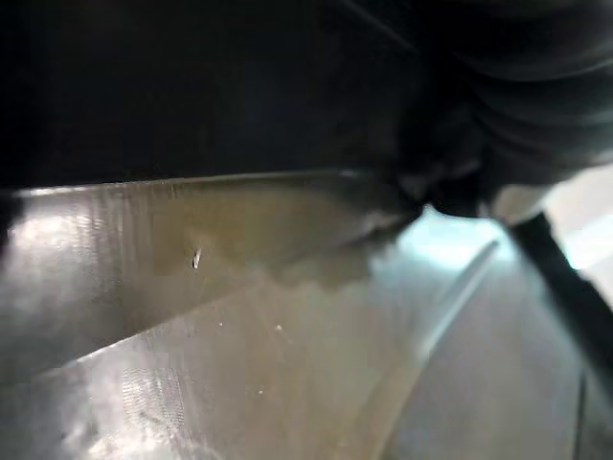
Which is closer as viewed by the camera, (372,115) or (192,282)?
(192,282)

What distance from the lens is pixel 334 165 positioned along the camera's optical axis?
96 millimetres

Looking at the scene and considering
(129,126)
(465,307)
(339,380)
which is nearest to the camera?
(129,126)

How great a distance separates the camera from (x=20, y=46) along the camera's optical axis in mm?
38

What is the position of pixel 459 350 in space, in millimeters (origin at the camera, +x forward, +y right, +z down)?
(110, 55, 43)

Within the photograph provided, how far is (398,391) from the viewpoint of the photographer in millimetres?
86

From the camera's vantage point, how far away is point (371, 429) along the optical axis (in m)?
0.074

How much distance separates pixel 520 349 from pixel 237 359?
0.133 m

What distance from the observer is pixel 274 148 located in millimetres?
76

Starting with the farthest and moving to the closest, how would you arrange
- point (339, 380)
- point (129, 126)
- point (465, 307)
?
1. point (465, 307)
2. point (339, 380)
3. point (129, 126)

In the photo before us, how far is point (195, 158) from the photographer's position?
0.066 meters

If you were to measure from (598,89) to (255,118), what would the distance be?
6.6cm

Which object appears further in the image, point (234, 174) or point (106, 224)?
point (234, 174)

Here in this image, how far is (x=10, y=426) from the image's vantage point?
3.7 cm

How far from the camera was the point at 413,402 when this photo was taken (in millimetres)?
87

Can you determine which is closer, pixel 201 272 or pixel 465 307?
pixel 201 272

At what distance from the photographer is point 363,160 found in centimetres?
10.1

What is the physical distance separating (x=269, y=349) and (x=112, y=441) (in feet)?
0.103

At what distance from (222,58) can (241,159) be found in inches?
0.96

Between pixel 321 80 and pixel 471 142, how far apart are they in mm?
56

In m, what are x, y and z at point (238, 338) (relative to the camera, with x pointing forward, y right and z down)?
(0.064, -0.017, 0.022)

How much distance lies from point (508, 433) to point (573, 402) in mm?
60

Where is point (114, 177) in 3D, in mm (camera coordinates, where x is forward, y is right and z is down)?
(58, -40, -12)
